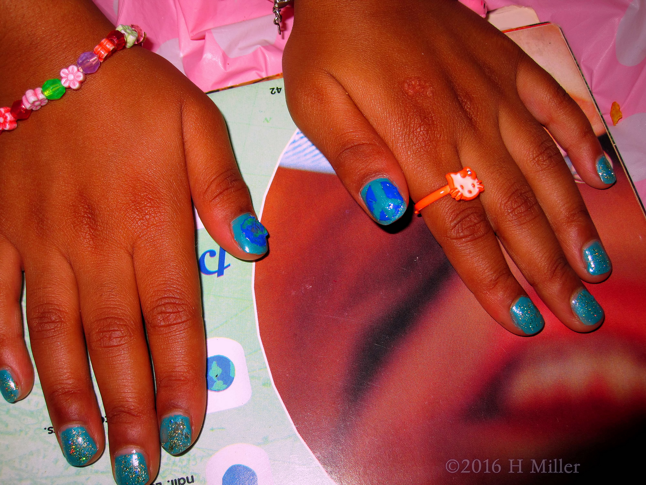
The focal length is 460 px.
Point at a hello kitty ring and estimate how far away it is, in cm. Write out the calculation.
Pixel: (455, 188)
Edges: (415, 206), (477, 179)
Apparent size = sqrt((477 - 415)**2 + (206 - 179)**2) = 68 px
True size ~ 1.7 cm
Distance = focal length * true size / apparent size = 460 * 1.7 / 68 = 11.5 cm
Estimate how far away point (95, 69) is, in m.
0.122
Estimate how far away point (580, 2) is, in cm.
15.2
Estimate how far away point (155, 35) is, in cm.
15.2
